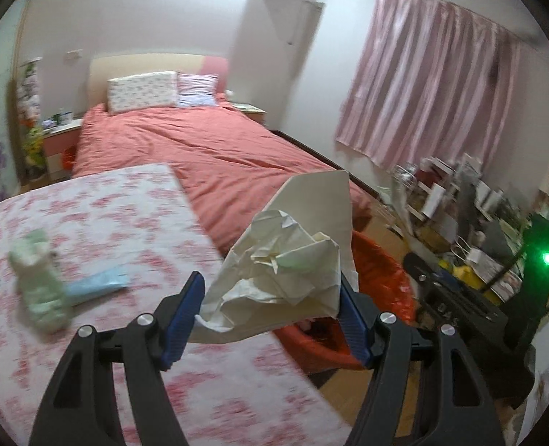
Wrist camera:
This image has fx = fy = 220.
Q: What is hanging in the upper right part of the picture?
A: A pinkish curtain
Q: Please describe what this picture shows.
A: A gripper holds a crumpled, pale sheet-like item above a red container beside a floral-covered table, with a bed and a curtain in the background.
Q: i need the depth for the crumpled cream paper at x=287, y=263
In m, please.
A: That's 0.092 m.
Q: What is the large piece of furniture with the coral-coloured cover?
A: A bed
Q: Looking at this photo, what's the depth of the pale blue tube at x=98, y=285 in m?
A: Its depth is about 0.192 m.
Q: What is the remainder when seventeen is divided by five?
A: Two
Q: Measure how far the red trash basket at x=385, y=274 and point x=183, y=137 are from each other. In m, please.
A: About 1.353 m, straight-line.
